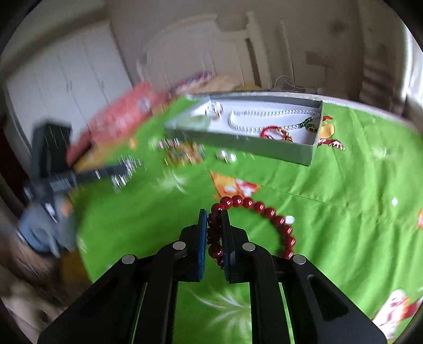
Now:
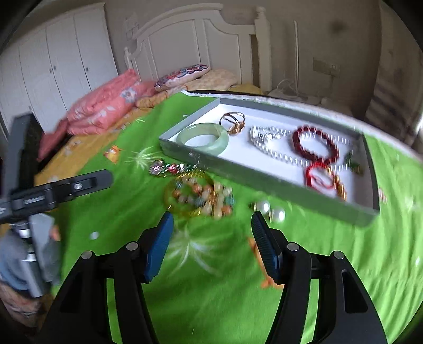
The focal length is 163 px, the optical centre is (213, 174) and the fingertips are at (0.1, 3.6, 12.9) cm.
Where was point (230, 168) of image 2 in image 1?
[207, 137]
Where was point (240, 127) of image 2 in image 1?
[219, 113]
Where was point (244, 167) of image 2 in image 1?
[215, 134]
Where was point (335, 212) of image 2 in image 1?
[276, 152]
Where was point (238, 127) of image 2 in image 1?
[218, 114]
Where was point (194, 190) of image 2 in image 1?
[181, 151]
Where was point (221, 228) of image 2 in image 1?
[194, 169]
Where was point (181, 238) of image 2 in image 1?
[169, 176]
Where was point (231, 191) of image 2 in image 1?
[202, 147]
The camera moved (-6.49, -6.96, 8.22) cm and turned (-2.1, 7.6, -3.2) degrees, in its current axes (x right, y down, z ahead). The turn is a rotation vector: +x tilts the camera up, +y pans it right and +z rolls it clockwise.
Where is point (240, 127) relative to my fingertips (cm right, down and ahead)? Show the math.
In image 1: (219, 113)
Lens distortion: small
With the camera's turn undone = (219, 113) rotated by (2.1, -7.6, 3.2) degrees = (201, 106)
Parallax in x = 201 - 240 = -39 px
Pixels from centre = 201 - 213 = -12 px
Depth = (focal length * move right - pixels from centre * move ahead) / parallax = (163 * (-6.49) - (-12) * 8.22) / (-39) = (-1057.87 - (-98.64)) / (-39) = -959.23 / (-39) = 24.6 cm
Right of the camera ≈ 4.3 cm
Down from the camera ≈ -7.5 cm
Offset = (right, down, depth) - fingertips = (4.3, -7.5, 24.6) - (0.1, 3.6, 12.9) = (4.2, -11.1, 11.7) cm
Is that point where the fingertips would close? no
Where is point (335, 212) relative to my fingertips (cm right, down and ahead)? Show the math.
In image 1: (276, 152)
Lens distortion: too large to triangulate
Estimated depth ≈ 12.4 cm
Right of the camera ≈ 12.1 cm
Down from the camera ≈ 3.7 cm
Offset = (right, down, depth) - fingertips = (12.1, 3.7, 12.4) - (0.1, 3.6, 12.9) = (12.0, 0.1, -0.5) cm
Is that point where the fingertips would close? no
